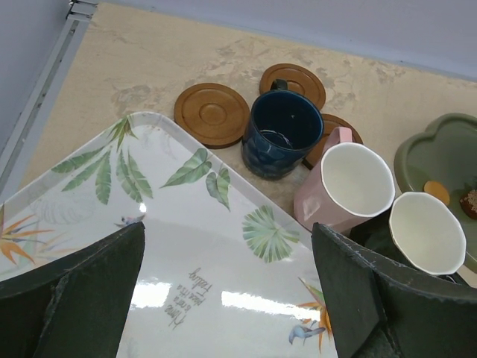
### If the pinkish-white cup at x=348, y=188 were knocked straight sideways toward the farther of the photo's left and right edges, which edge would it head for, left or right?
left

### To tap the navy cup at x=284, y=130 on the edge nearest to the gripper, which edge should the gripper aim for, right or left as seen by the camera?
left

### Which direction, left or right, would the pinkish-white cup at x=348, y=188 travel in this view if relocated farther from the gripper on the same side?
right

